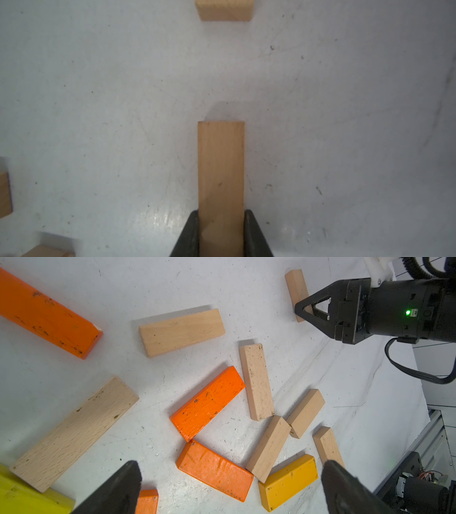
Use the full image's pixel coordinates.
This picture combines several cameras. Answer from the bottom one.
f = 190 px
(1) how far is the orange bar located at (215, 471) away from the gripper tips
I need it in millimetres.
Solution: 122 mm
